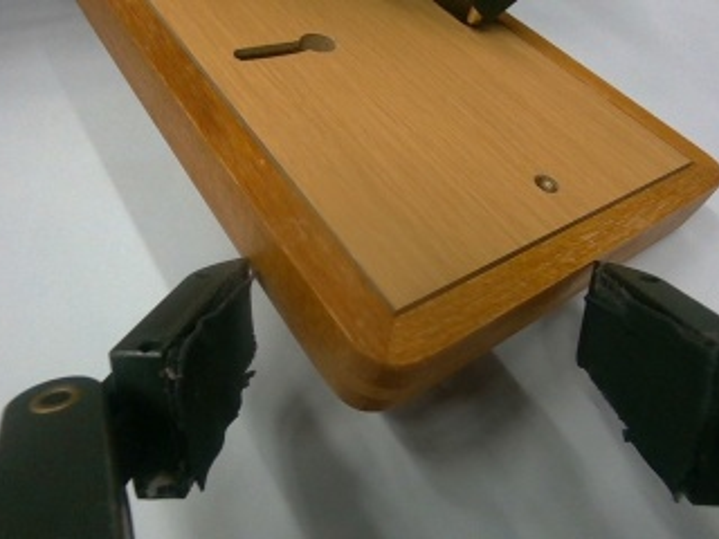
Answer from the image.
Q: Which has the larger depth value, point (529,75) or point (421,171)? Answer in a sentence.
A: From the camera's viewpoint, the farther of point (529,75) and point (421,171) is point (529,75).
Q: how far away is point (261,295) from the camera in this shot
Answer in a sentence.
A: The depth of point (261,295) is 11.8 centimeters.
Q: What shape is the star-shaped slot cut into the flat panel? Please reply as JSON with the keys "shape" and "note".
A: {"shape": "keyhole", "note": "The slot is not star-shaped; it is a narrow slit with a rounded opening at one end."}
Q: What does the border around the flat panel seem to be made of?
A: Wood, or something wood-like
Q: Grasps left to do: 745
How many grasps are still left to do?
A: There are 745 grasps left to do.
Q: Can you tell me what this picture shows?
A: A flat wooden piece with a raised, rounded border and a keyhole-shaped slot sits above a pale surface, with dark, worn gripper fingers around it.
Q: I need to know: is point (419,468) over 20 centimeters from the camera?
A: no
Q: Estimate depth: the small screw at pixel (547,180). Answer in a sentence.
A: Seen from the camera, the small screw at pixel (547,180) lies at a depth of 9.8 centimeters.
